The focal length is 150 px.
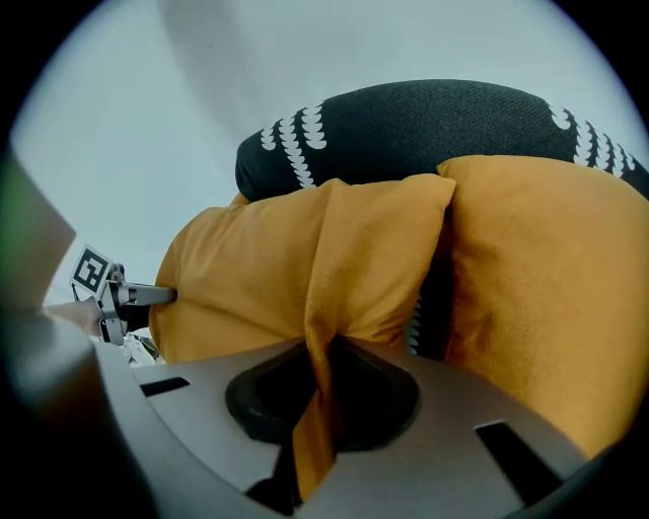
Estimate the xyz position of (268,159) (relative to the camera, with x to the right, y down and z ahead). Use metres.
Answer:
(-0.151, -0.260, 0.347)

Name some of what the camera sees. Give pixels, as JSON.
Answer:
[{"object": "orange cloth", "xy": [322, 355]}]

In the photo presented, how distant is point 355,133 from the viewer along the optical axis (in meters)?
0.234

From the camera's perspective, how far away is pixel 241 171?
0.412 meters

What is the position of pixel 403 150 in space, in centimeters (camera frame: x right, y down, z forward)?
(13.5, -19.1, 22.0)

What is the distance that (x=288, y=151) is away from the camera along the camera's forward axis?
0.312 meters

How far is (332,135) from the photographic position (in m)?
0.252

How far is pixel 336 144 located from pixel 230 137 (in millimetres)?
380

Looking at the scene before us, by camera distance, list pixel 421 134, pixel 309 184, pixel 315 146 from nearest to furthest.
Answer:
pixel 421 134 < pixel 315 146 < pixel 309 184

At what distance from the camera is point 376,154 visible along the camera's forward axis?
24.6 cm

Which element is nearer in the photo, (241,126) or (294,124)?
(294,124)

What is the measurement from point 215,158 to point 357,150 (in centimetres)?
57.9

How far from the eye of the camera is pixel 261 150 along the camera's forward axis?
13.24 inches

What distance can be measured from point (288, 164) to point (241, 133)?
0.216m

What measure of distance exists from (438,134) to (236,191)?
0.752m

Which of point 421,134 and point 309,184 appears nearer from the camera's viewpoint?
point 421,134

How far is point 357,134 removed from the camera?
0.234 meters

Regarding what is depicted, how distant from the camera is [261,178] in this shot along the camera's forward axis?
1.311 ft
